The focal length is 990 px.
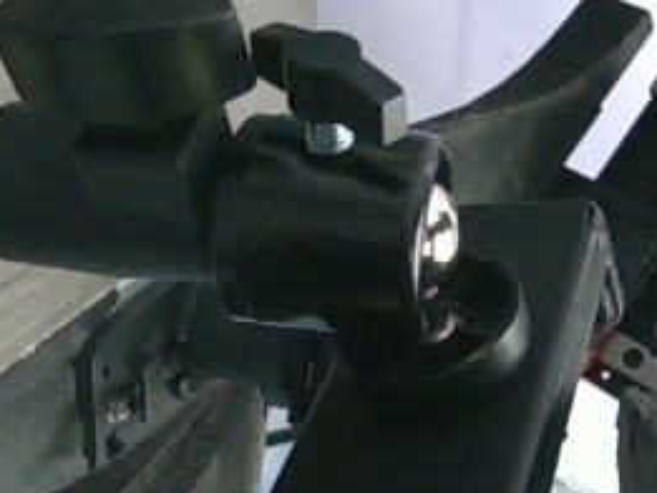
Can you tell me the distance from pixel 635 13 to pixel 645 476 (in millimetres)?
198

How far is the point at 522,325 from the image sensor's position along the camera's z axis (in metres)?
0.125

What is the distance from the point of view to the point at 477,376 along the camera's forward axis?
0.391ft

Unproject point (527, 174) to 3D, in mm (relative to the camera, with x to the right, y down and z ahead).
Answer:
(55, -20, 269)

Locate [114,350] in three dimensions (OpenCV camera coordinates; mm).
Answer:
(-90, 45, 438)

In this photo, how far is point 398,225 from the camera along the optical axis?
11.4 centimetres

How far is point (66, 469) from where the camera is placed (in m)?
0.424

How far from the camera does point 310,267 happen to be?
4.67 inches

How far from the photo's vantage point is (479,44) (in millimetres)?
705

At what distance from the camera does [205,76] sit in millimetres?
120

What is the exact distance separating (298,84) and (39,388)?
30.0 cm

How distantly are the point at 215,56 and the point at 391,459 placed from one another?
53mm

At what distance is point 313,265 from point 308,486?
2.8 cm

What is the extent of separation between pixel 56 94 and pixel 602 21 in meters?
0.206

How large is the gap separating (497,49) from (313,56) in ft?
1.975

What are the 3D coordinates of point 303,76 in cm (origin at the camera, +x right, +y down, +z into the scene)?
(-0.3, -2.1, 12.3)

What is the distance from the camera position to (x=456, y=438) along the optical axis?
120 millimetres

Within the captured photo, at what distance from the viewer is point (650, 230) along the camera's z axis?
0.269 m
